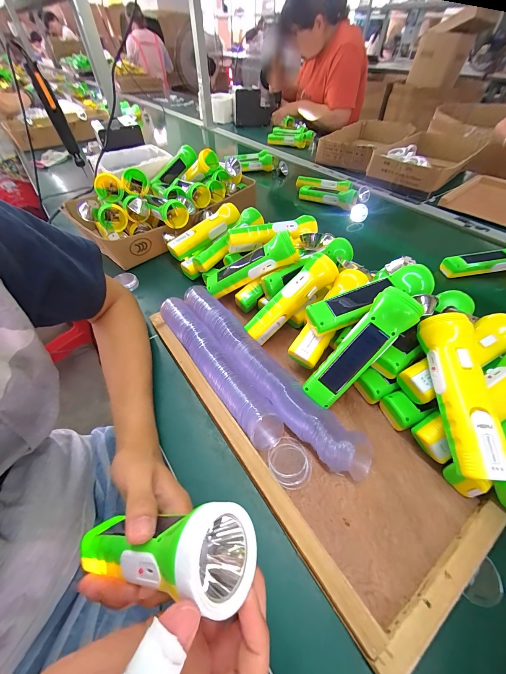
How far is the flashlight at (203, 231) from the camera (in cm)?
54.1
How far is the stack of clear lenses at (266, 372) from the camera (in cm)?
37.0
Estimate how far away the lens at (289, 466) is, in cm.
30.0
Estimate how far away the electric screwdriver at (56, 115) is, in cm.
72.1
